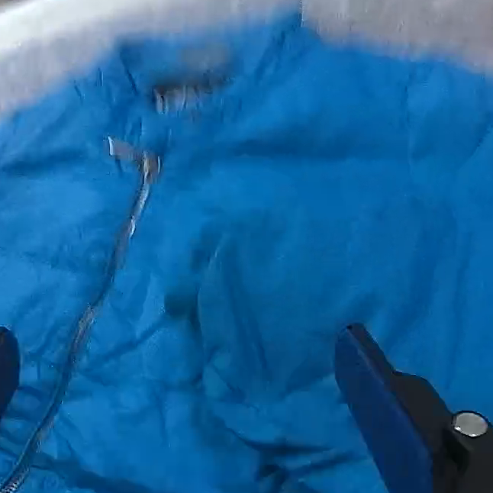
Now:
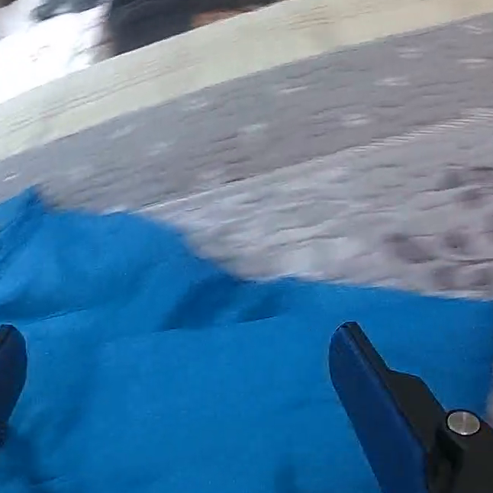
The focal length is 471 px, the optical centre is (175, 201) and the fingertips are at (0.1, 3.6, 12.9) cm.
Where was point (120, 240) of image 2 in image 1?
[440, 82]
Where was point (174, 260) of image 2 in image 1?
out of view
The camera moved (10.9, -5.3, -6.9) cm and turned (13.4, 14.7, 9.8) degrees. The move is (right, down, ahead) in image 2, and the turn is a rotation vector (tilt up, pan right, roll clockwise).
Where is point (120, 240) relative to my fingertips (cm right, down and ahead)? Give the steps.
Match in image 1: (440, 82)
Lens distortion: too large to triangulate
Depth: about 32.3 cm
Right of the camera = (x - centre x) * depth / focal length = (120 - 175) * 32.3 / 471 = -3.8 cm
Down from the camera = (y - centre y) * depth / focal length = (240 - 201) * 32.3 / 471 = 2.7 cm
Offset = (right, down, depth) - fingertips = (-3.8, 2.7, 32.3) - (0.1, 3.6, 12.9) = (-3.9, -0.9, 19.4) cm
Between the fingers? no
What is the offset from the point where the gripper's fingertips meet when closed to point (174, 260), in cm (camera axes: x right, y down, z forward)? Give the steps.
Match in image 1: out of view, so can't triangulate
Depth: about 28.8 cm
Right of the camera = (x - centre x) * depth / focal length = (174 - 175) * 28.8 / 471 = -0.1 cm
Down from the camera = (y - centre y) * depth / focal length = (260 - 201) * 28.8 / 471 = 3.6 cm
Offset = (right, down, depth) - fingertips = (-0.1, 3.6, 28.8) - (0.1, 3.6, 12.9) = (-0.2, 0.0, 15.9) cm
Between the fingers? no
